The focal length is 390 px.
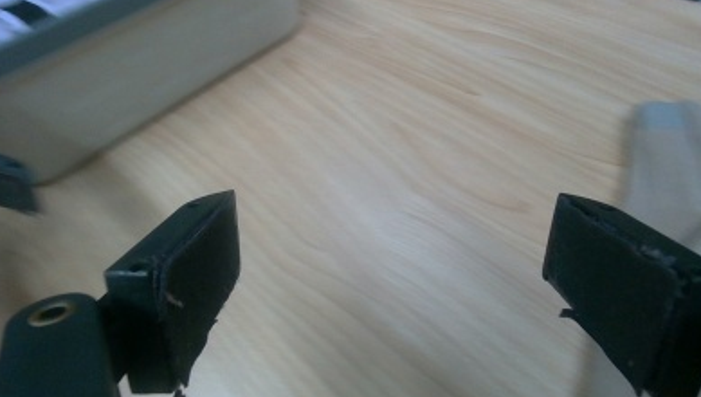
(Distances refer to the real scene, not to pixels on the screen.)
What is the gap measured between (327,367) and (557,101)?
0.217 meters

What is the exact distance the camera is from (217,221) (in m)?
0.082

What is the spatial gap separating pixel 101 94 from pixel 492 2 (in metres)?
0.305

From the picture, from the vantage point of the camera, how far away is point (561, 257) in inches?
3.47

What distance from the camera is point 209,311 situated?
0.258 ft

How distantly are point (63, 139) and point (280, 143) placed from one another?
0.134m

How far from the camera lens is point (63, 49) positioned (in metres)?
0.213

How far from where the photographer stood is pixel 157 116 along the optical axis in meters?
0.286

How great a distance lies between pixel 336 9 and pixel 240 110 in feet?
0.456

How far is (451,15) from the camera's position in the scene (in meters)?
0.323

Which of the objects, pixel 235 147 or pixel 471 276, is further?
pixel 235 147

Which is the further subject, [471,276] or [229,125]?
[229,125]

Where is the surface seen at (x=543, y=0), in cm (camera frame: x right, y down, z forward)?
(16.0, -16.4, 32.2)

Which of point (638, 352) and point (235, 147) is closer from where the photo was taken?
point (638, 352)

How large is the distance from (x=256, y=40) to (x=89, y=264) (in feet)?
0.638

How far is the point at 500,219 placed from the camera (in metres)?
0.210

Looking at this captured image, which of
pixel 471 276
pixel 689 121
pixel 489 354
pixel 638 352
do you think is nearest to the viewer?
pixel 638 352

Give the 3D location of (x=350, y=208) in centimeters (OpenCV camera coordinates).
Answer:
(0.0, 0.6, 22.4)

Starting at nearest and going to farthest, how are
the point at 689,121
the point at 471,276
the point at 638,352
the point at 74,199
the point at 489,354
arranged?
the point at 638,352
the point at 489,354
the point at 471,276
the point at 689,121
the point at 74,199

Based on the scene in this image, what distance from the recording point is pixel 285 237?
8.58 inches

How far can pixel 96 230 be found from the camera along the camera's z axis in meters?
0.234

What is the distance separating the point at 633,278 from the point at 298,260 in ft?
0.531

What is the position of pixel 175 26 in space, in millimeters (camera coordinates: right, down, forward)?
(-113, -111, 251)
